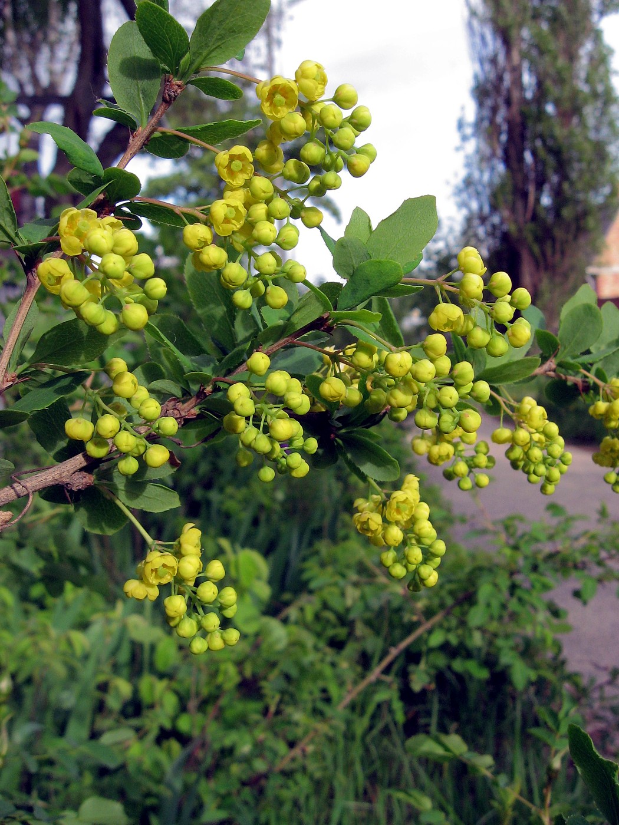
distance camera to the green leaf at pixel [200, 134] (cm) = 30
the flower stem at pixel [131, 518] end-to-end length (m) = 0.02
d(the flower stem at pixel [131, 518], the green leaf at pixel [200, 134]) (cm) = 13
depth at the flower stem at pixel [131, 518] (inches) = 12
